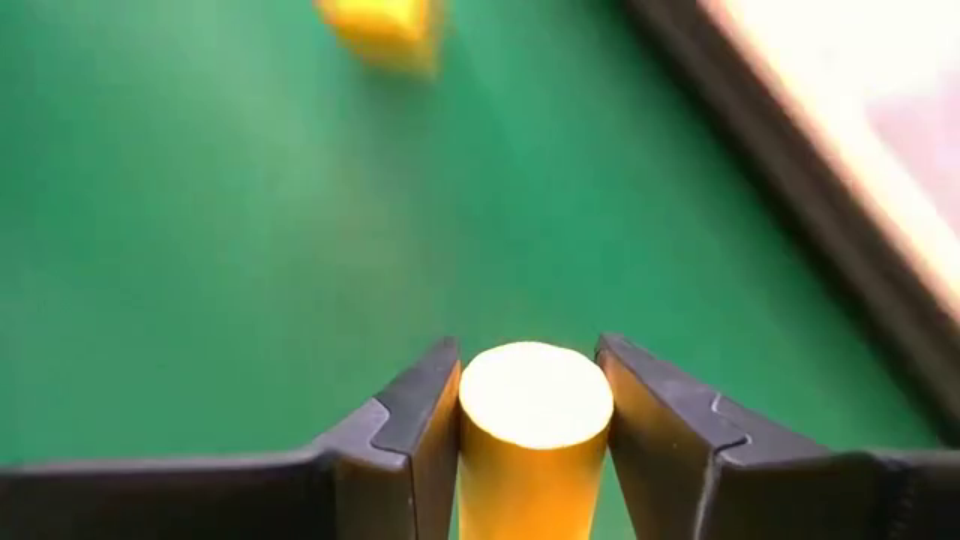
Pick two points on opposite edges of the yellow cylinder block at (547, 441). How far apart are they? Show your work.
Physical size ~ 2.6 cm
Edge pixels: (461, 439), (606, 443)
Size in pixels = sqrt((606 - 461)**2 + (443 - 439)**2) = 145 px
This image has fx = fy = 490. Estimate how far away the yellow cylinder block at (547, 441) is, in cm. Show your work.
Distance from the camera = focal length * physical size / size in pixels = 490 * 2.6 / 145 = 8.8 cm
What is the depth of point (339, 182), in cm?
18.0
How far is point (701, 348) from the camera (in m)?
0.169
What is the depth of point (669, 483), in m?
0.071
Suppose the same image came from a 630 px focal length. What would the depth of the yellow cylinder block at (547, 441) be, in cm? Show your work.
Distance from the camera = focal length * physical size / size in pixels = 630 * 2.6 / 145 = 11.3 cm
